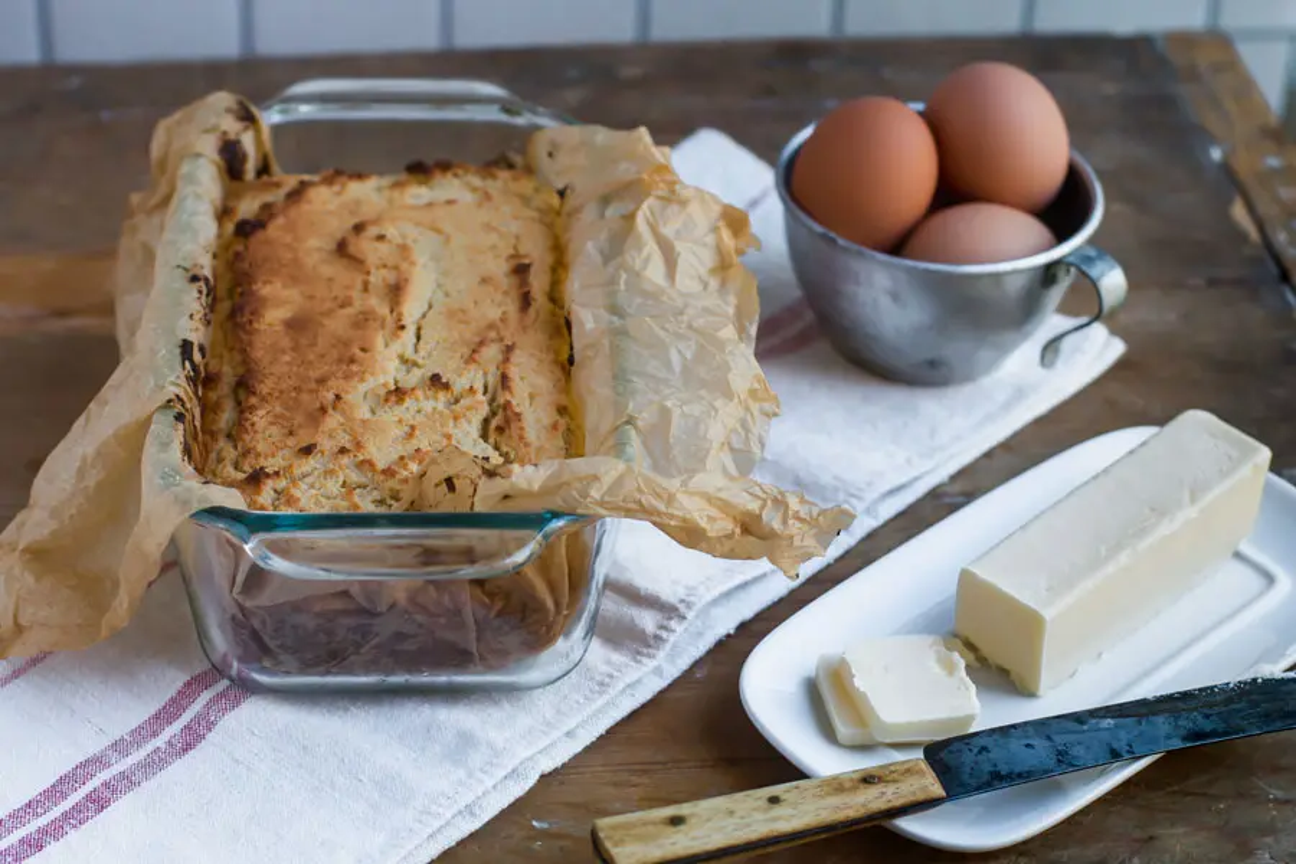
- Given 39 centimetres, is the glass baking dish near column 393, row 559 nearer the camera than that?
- No
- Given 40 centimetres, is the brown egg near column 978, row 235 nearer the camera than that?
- No
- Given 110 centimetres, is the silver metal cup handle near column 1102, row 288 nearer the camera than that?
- Yes
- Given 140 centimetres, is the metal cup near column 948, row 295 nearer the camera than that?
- Yes
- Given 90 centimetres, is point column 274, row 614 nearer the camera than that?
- Yes
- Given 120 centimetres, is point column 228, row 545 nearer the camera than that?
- Yes
